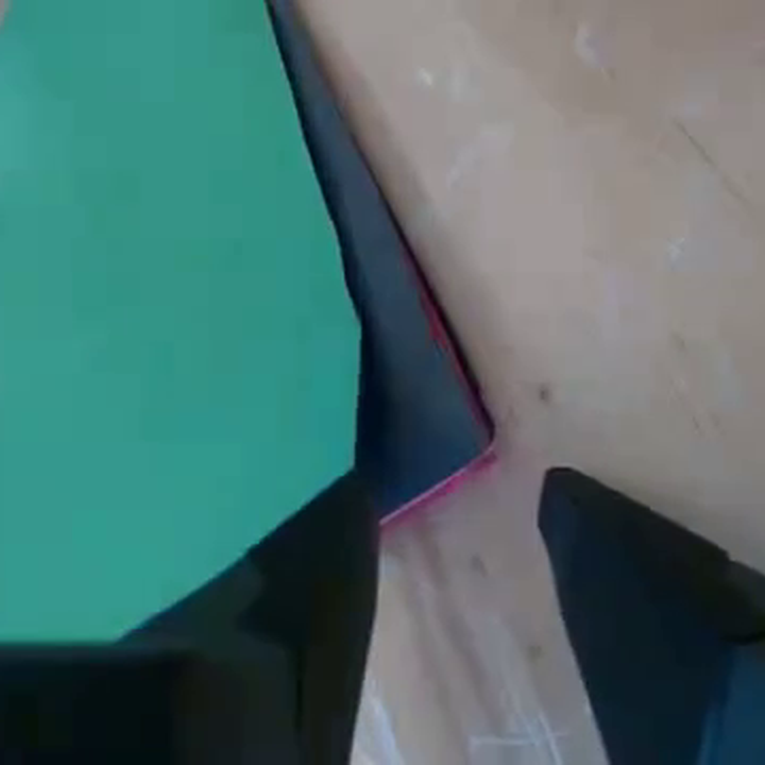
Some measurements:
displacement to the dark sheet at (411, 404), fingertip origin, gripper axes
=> Approximately 0.4 inches to the left, 0.2 inches up and 1.0 inches forward.
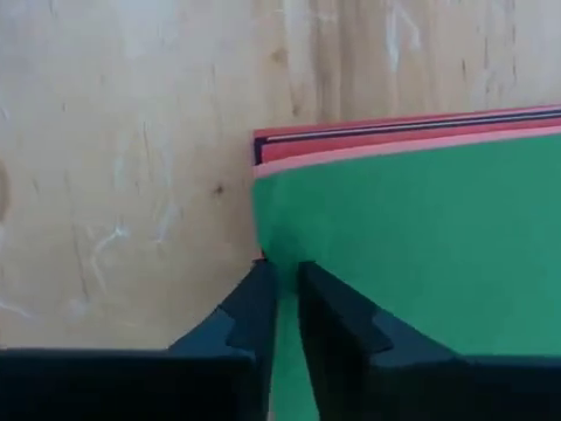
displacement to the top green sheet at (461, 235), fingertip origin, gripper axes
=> Approximately 2.0 inches to the right, 0.5 inches up and 0.2 inches forward.
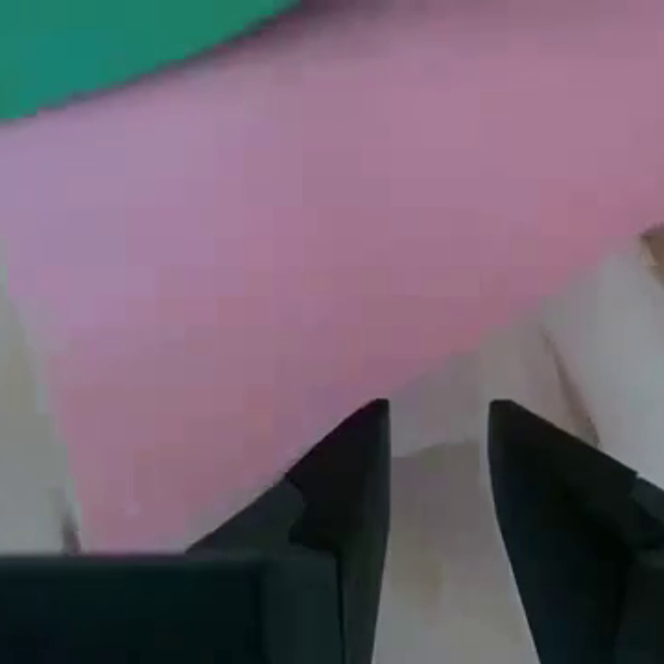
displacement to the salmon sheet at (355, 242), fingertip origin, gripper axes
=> Approximately 0.7 inches to the left, 1.1 inches up and 1.2 inches forward.
